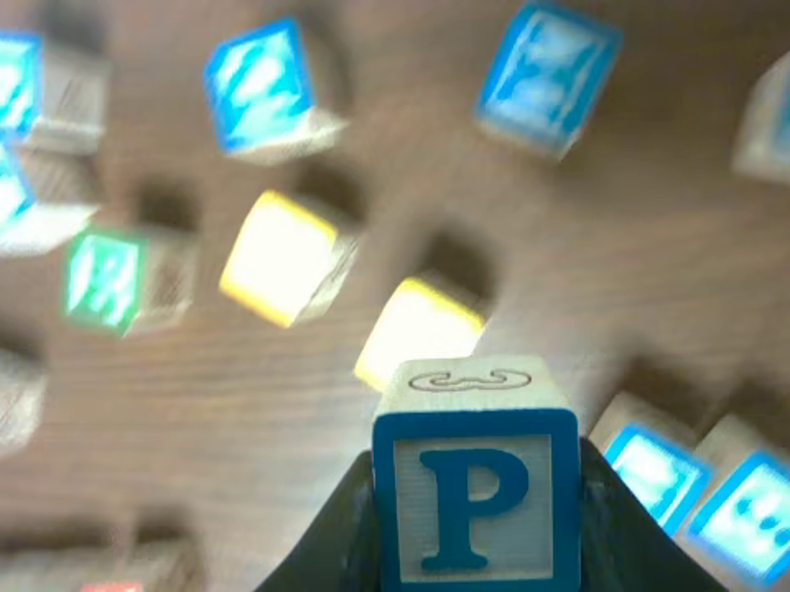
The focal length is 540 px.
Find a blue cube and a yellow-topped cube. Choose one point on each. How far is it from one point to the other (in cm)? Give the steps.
Blue cube: at (558, 50), depth: about 15.2 cm
Yellow-topped cube: at (292, 255), depth: about 17.7 cm
Offset across the image: about 10.1 cm
Depth offset = 17.7 - 15.2 = 2.5 cm
Straight-line distance = sqrt(offset across the image^2 + depth offset^2) = sqrt(10.1^2 + 2.5^2) = 10.4 cm
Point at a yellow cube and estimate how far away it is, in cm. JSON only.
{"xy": [427, 328], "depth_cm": 17.1}
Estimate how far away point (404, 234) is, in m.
0.200
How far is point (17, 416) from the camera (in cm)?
23.2
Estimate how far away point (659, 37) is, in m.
0.175
